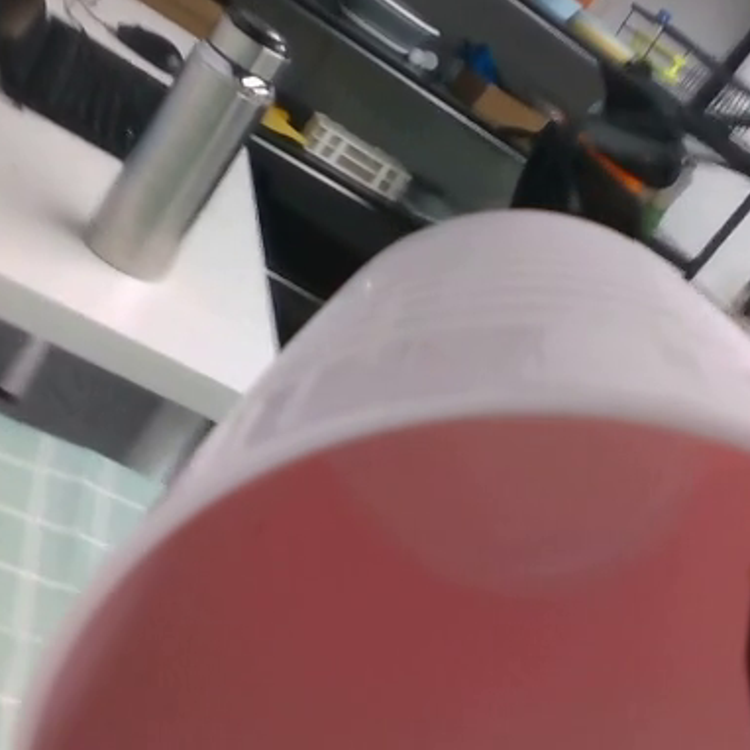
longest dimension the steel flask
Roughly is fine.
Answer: 25 centimeters
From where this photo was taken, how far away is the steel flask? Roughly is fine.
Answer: 100 centimeters
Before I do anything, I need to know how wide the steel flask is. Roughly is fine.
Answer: 7 centimeters
